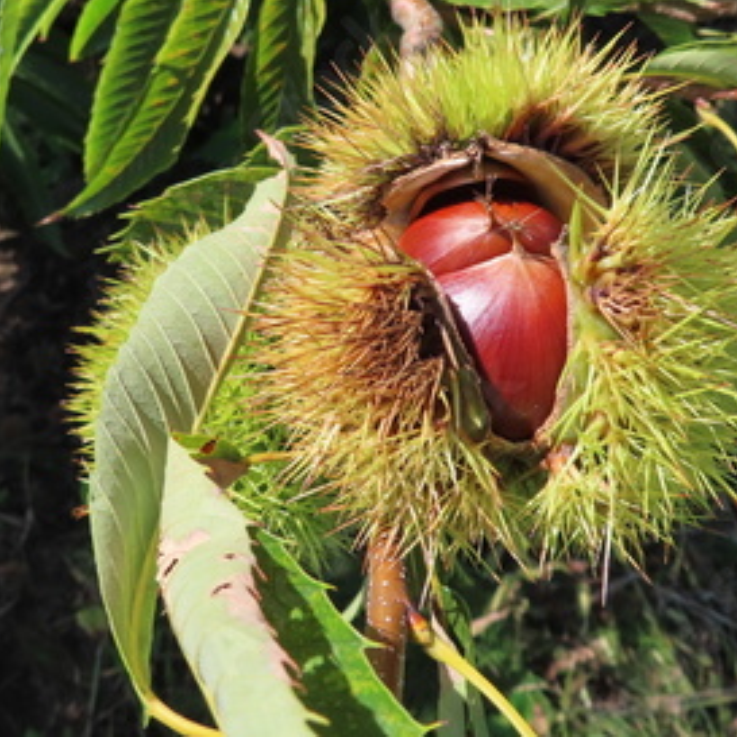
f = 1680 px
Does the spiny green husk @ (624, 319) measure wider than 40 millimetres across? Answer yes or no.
Yes.

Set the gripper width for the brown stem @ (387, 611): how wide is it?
6 millimetres.

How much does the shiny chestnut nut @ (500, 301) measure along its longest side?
35 millimetres.

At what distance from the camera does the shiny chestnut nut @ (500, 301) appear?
249 millimetres.

